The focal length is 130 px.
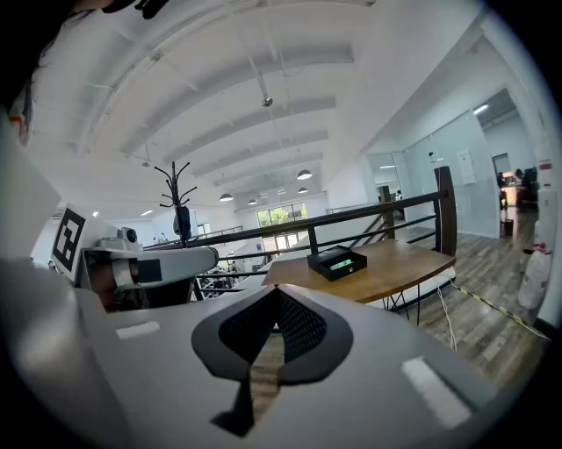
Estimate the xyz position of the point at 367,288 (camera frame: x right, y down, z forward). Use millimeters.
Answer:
(352, 270, 445)

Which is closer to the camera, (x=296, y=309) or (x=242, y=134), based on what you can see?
(x=296, y=309)

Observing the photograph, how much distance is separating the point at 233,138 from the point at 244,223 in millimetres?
3846

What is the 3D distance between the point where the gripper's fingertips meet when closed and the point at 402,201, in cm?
134.9

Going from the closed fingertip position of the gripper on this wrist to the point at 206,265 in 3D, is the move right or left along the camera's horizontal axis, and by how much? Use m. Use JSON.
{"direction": "left", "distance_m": 0.068}

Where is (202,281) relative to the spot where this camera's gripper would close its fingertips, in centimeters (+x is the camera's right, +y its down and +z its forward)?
(-300.5, 230.1, 433.3)

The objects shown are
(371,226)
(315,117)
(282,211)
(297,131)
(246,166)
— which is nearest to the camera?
(371,226)

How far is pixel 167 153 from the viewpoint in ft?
9.80

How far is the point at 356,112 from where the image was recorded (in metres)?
1.99

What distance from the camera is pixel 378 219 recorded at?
7.471 ft

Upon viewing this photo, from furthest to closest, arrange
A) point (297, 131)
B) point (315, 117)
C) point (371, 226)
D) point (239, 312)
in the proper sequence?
1. point (297, 131)
2. point (315, 117)
3. point (371, 226)
4. point (239, 312)

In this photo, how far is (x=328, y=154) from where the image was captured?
438.3 cm

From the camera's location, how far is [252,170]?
5.29m

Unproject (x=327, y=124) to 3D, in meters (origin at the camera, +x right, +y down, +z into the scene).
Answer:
(1.457, -2.976, 3.383)

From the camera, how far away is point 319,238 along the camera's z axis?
7.745 feet

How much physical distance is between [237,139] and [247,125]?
0.62 meters

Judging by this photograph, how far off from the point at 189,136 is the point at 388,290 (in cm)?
445.8

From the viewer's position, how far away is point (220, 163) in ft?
14.36

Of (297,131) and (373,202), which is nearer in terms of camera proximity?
(373,202)

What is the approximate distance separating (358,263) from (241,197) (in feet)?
20.42

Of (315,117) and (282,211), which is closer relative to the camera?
(315,117)

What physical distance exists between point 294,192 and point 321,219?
5.13m

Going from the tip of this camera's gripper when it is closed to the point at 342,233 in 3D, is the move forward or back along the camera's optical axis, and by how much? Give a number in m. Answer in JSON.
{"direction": "forward", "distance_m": 2.230}

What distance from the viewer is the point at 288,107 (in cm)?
264.9

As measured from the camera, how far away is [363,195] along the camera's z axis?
3201 mm

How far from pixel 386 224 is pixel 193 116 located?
15.429 ft

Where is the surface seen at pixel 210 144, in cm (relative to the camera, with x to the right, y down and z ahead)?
(-204.6, -226.2, 329.7)
